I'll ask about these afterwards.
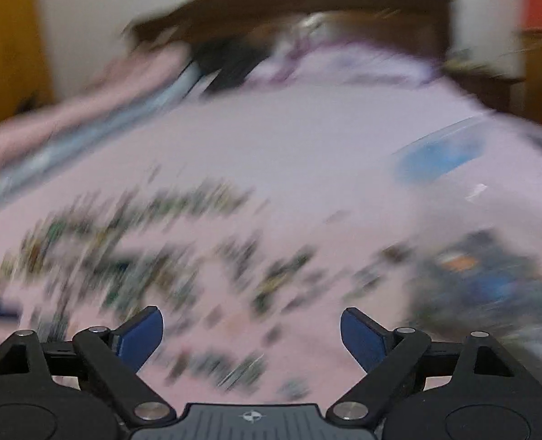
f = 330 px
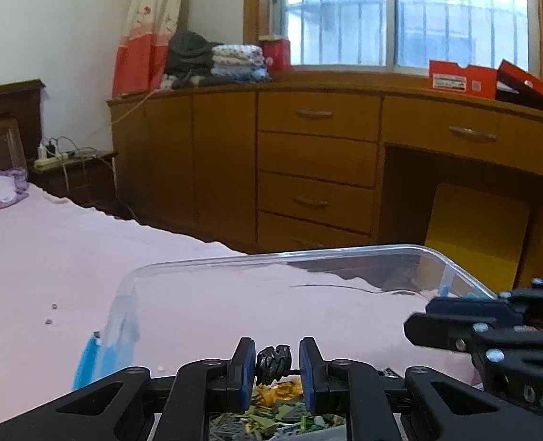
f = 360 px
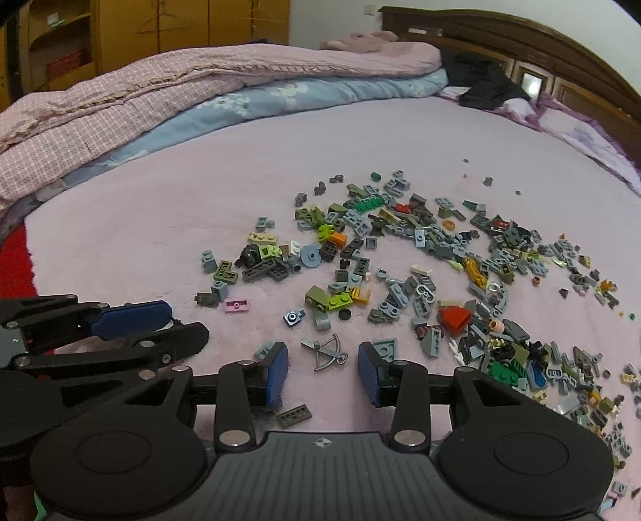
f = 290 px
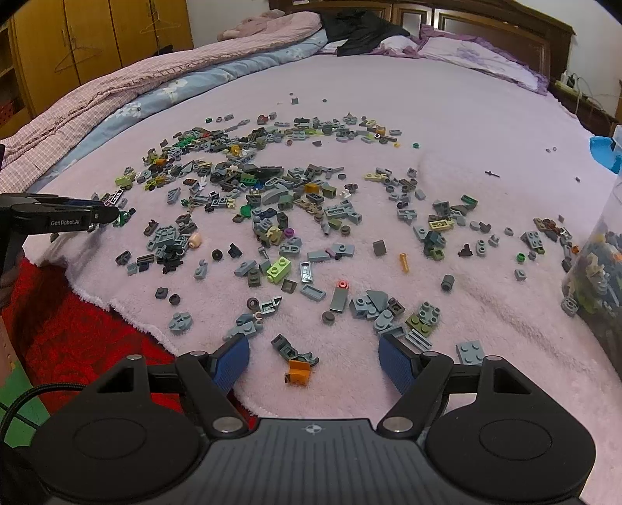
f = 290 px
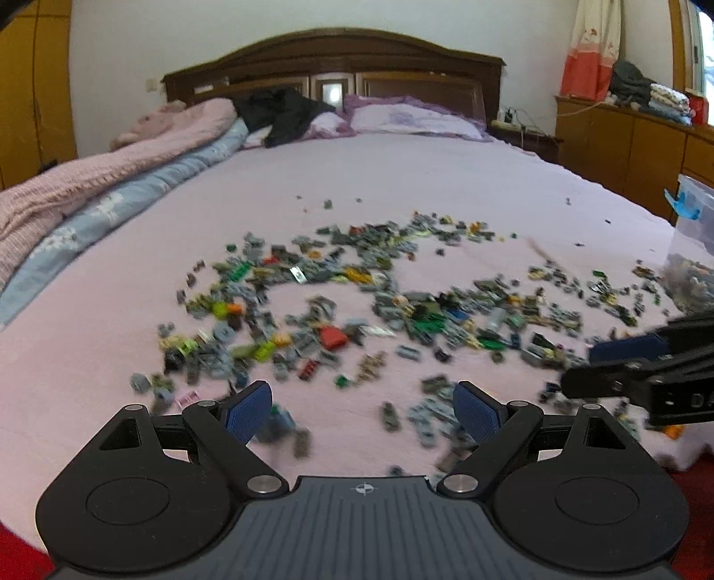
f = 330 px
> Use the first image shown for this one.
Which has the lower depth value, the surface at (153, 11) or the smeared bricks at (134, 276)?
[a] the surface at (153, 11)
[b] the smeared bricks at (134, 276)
b
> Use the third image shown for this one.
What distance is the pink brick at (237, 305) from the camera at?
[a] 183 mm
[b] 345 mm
a
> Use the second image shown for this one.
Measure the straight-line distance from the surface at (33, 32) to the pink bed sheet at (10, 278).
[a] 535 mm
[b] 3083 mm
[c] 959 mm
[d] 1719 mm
d
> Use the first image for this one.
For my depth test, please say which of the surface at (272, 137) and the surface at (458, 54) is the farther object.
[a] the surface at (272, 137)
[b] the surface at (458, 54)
b
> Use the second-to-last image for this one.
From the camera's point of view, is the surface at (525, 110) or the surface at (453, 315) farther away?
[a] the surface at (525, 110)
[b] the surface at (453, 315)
a
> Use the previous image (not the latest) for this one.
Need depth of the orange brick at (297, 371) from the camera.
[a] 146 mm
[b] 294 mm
a
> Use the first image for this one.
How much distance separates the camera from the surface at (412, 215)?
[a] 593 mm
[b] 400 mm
b
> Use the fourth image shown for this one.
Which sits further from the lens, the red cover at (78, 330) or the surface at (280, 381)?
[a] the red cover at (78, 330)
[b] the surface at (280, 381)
a
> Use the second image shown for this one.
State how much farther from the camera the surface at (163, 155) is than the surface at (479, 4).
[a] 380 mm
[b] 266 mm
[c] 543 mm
c
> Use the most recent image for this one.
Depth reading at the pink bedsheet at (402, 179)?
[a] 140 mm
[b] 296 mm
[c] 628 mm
c
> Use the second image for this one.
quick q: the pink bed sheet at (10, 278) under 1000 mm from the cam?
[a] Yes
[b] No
a
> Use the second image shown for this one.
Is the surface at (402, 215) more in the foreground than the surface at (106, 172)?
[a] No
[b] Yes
b
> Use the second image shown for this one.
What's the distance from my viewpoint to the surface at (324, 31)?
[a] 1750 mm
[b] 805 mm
a
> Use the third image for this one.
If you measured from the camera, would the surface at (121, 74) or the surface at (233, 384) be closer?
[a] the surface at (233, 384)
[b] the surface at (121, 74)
a
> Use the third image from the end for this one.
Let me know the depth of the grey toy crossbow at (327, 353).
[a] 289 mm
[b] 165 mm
b
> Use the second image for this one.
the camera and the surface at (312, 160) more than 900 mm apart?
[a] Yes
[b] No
a
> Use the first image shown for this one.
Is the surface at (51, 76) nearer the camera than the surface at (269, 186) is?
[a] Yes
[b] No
b
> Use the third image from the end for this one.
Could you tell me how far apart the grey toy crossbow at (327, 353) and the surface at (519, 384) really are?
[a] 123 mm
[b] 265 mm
a
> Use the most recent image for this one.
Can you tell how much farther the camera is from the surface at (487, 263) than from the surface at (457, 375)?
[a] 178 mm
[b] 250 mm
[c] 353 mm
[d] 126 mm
d
